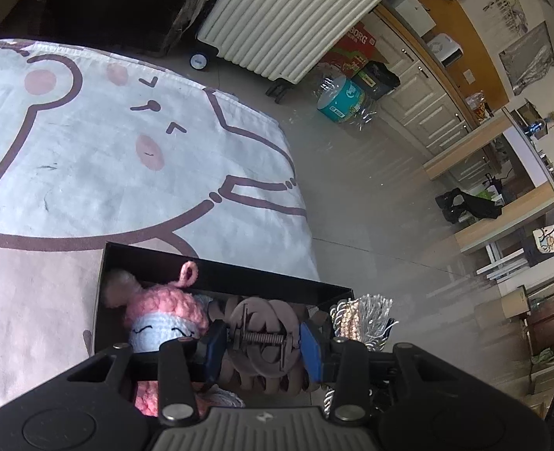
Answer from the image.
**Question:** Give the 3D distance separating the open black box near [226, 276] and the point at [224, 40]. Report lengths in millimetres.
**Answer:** 735mm

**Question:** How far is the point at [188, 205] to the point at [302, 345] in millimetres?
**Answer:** 179mm

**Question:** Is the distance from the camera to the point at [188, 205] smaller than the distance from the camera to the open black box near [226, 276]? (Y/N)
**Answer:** N

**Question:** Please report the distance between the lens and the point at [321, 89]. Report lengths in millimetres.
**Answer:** 1004mm

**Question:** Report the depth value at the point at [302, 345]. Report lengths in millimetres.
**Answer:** 135mm

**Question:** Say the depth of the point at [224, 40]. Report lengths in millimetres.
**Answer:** 671mm

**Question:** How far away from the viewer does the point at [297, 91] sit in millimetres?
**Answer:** 1005mm

